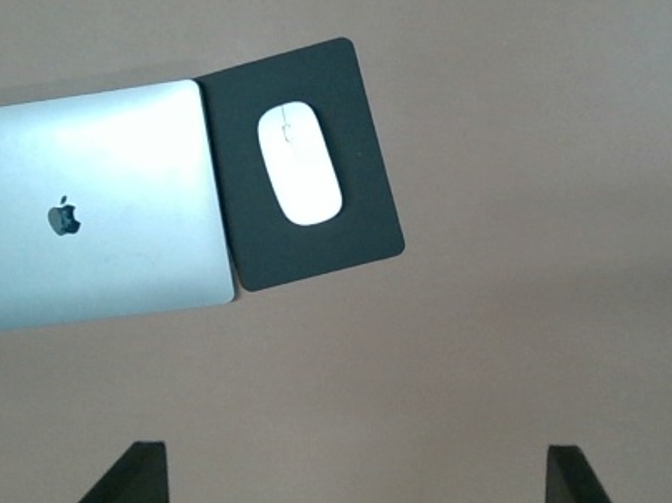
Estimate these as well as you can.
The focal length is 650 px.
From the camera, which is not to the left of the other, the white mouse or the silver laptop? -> the white mouse
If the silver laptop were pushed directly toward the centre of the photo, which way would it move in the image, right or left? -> right
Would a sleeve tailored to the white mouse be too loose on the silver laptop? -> no
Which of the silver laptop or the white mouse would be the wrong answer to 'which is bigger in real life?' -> the white mouse
